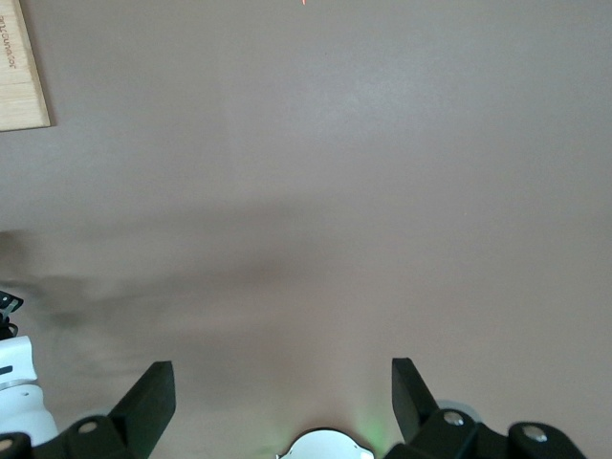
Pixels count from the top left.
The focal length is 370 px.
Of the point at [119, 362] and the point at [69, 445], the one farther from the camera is the point at [119, 362].
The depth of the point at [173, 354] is 67.8 cm.
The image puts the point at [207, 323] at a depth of 66.2 cm.
